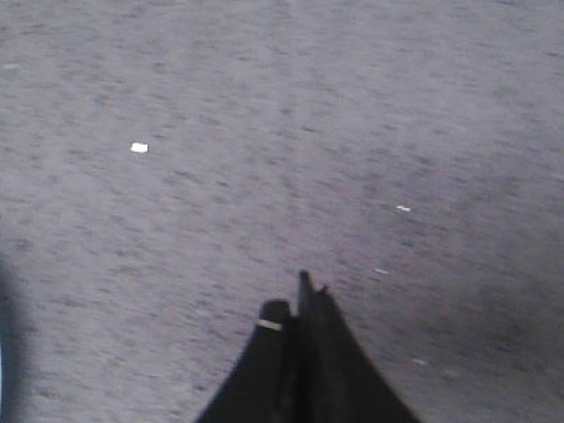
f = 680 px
Estimate how far from the lens the spot at pixel column 452, row 409 is. (in centimeters) Number only. -> 30.3
Could you estimate how far the spot at pixel column 153, row 50 is from the camera, in centimeters? Number only. -> 35.3
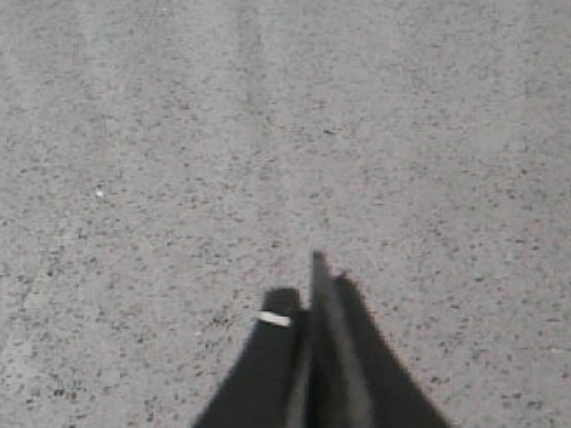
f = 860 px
Estimate how far from the lens the spot at pixel column 239, row 274 is. (in centimeters) Number only. -> 36.5
Could you estimate how far the spot at pixel column 208, row 44 is from the camera, in centimeters? Number only. -> 53.0
